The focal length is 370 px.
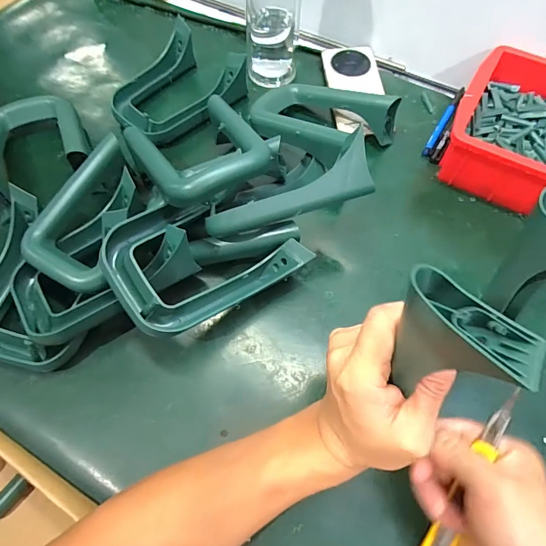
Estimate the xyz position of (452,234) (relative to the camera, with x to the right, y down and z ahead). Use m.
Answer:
(0.201, -0.043, 0.408)

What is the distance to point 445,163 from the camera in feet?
1.42

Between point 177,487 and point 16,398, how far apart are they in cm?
19.3

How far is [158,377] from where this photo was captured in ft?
1.12

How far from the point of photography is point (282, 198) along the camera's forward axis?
326 millimetres

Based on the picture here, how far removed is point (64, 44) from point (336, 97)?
441 millimetres

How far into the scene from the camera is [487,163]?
0.39 meters

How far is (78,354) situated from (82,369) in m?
0.01

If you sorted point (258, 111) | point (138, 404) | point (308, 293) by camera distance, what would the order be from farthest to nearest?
point (258, 111)
point (308, 293)
point (138, 404)

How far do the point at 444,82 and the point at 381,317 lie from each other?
45.5cm

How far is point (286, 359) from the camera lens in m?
0.35

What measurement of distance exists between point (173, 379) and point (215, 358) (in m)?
0.04

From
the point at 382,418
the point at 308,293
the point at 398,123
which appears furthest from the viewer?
the point at 398,123

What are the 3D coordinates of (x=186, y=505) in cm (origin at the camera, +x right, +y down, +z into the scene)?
(-5.7, 15.4, 24.1)

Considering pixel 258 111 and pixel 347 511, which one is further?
pixel 258 111

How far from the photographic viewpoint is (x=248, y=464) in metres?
0.25

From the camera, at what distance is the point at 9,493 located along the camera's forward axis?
499 mm

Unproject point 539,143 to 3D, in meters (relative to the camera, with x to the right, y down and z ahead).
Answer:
(0.321, -0.156, 0.439)

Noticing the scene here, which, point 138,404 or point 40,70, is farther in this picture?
point 40,70

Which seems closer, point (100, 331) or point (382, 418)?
point (382, 418)

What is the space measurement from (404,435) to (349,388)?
0.124ft

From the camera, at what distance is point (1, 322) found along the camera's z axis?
35.0cm

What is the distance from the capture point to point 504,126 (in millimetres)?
456
